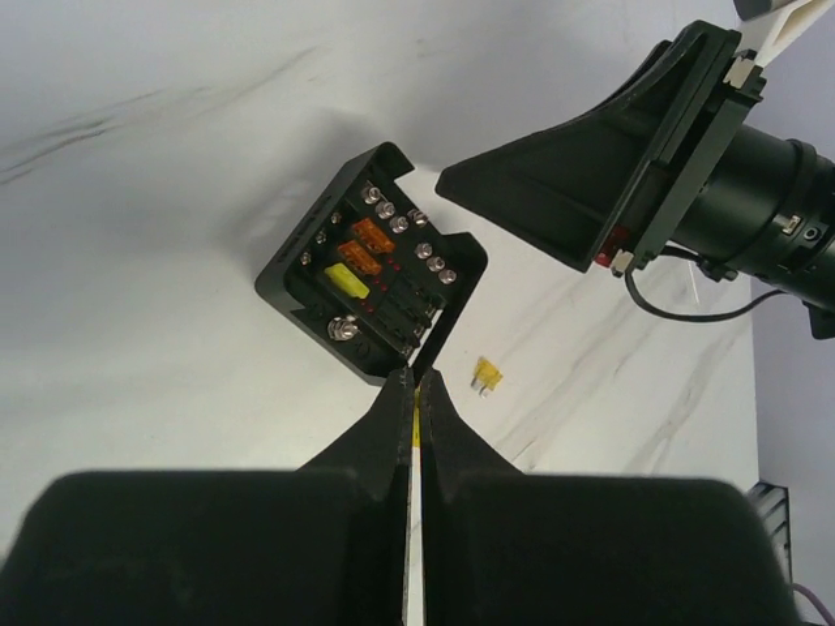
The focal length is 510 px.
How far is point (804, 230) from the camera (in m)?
0.206
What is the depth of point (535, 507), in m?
0.032
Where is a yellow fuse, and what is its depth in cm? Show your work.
Location: (337, 273)
Endpoints: (331, 266), (364, 298)
Size in the image = sqrt((364 - 331)**2 + (298 - 266)**2) = 46 px
Real size ~ 1.9 cm
Depth = focal length * real size / size in the image = 510 * 1.9 / 46 = 21.1 cm
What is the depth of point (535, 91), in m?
0.348
